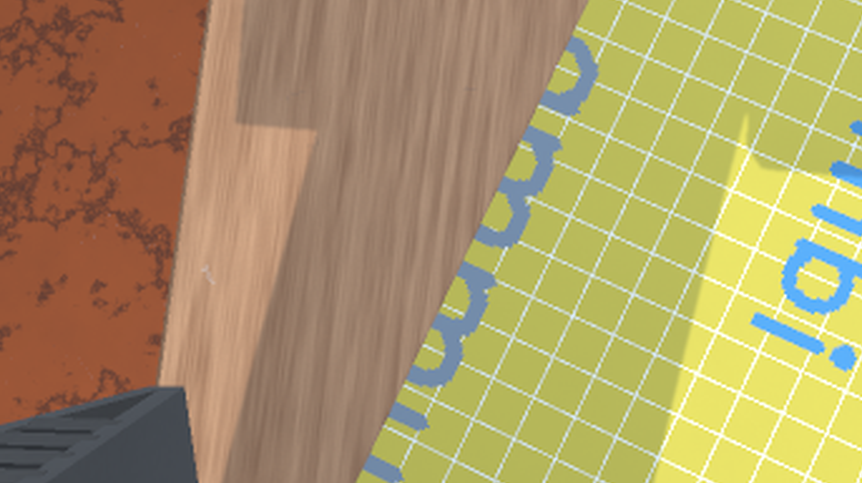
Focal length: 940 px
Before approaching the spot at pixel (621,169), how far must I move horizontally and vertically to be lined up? right 0.017 m, up 0.004 m
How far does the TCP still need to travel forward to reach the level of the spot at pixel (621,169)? roughly 0.111 m
